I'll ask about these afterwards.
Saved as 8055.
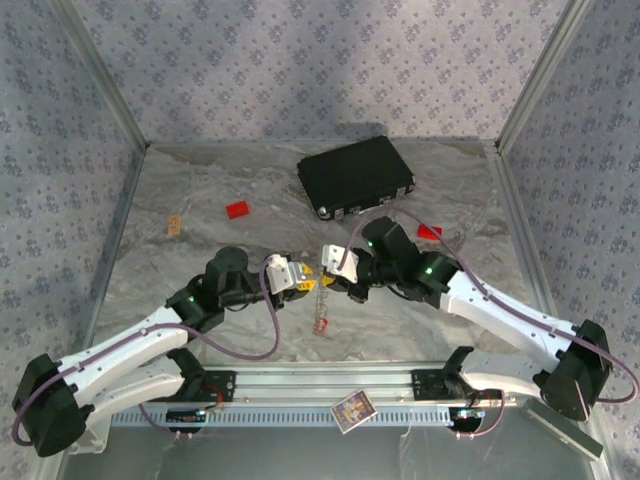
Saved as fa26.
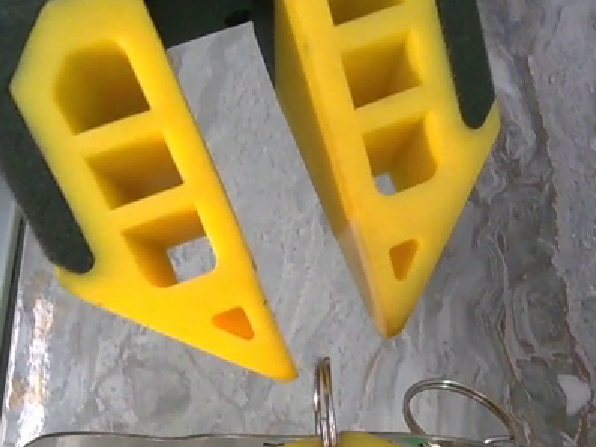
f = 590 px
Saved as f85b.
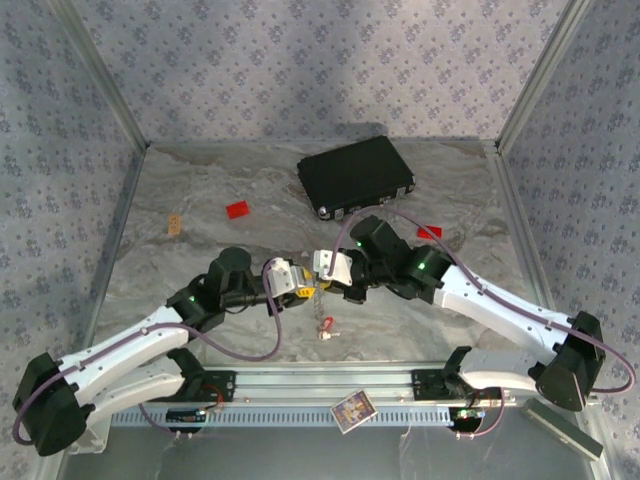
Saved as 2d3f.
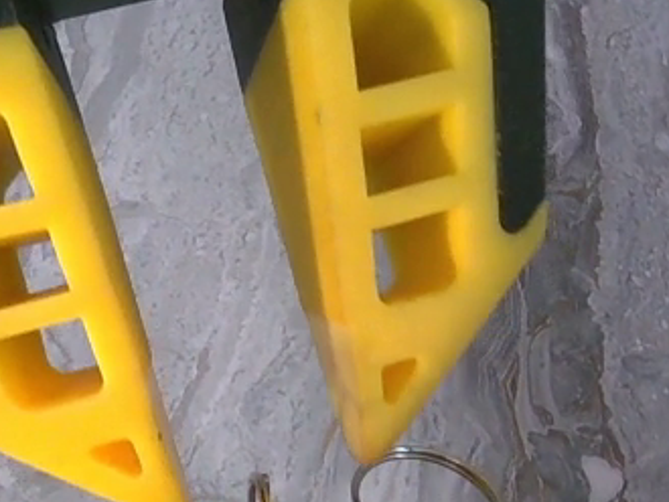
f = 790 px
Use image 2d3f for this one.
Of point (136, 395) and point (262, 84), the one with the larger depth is point (262, 84).
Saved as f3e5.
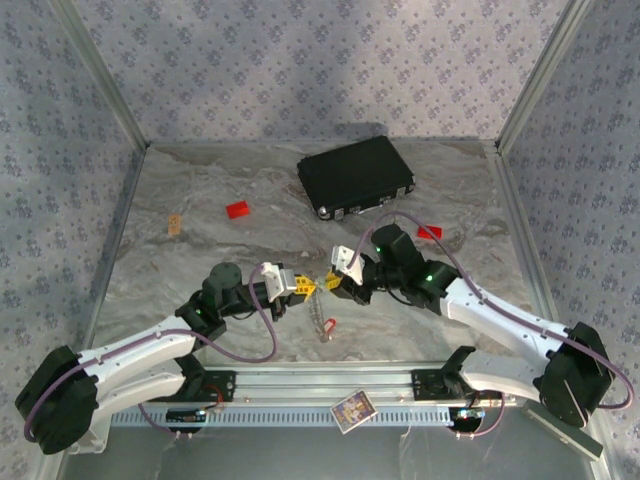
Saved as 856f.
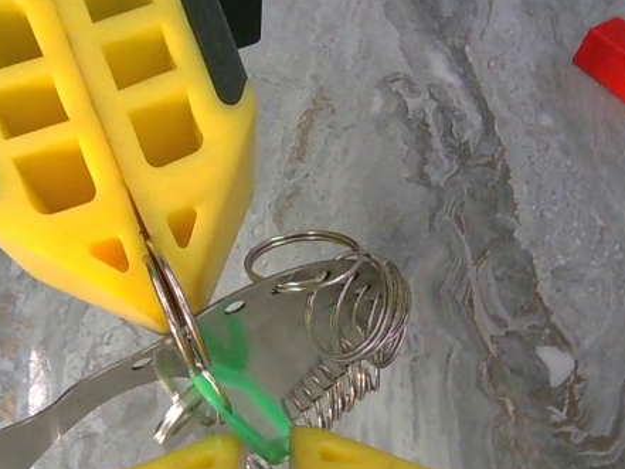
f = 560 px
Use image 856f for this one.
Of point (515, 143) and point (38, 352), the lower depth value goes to point (38, 352).
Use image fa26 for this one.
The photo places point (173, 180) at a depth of 3.7 in.
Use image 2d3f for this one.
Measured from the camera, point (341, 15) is 3.2 in away.
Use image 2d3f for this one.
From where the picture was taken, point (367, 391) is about 3.8 in away.
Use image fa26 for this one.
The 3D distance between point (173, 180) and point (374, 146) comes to 1.3 in.
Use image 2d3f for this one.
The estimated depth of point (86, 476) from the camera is 3.5 in.
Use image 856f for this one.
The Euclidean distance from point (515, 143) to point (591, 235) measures 3.1 in.
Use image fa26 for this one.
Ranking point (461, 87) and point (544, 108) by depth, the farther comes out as point (544, 108).
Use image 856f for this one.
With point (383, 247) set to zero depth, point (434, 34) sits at 4.5 in.
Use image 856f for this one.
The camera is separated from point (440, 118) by 15.3 in.
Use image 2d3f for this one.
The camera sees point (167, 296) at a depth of 12.3 in.
